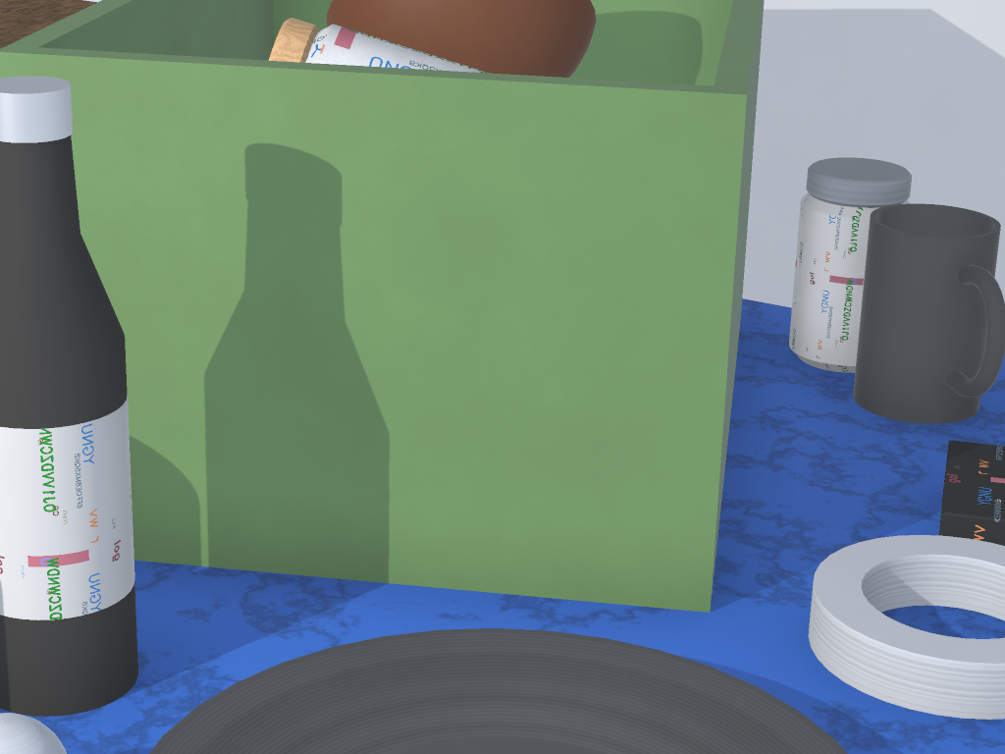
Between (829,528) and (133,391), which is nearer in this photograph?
(133,391)

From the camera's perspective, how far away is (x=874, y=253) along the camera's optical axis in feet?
3.381

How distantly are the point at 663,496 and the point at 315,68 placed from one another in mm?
224

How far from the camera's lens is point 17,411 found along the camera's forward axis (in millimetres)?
689

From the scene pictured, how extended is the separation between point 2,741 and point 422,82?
29.7 cm

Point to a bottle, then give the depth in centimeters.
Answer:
(59, 431), 69.4 centimeters

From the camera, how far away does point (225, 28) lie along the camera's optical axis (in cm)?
106.6

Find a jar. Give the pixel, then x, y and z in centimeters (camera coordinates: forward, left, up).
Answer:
(837, 255), at (108.3, -18.4, 6.7)

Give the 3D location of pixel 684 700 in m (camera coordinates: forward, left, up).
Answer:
(0.726, -0.067, -0.119)

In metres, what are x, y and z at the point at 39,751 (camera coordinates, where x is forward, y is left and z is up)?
(0.640, 0.150, -0.122)

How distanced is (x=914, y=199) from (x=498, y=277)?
0.625 meters

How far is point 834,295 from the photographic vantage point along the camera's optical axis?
1.091m

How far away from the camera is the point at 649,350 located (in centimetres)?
79.1

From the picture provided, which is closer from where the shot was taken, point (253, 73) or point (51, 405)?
point (51, 405)

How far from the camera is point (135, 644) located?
2.476ft

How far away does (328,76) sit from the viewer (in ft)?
2.532

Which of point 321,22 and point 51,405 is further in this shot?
point 321,22

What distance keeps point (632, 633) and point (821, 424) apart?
10.50 inches

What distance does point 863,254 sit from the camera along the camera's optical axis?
1.080 meters
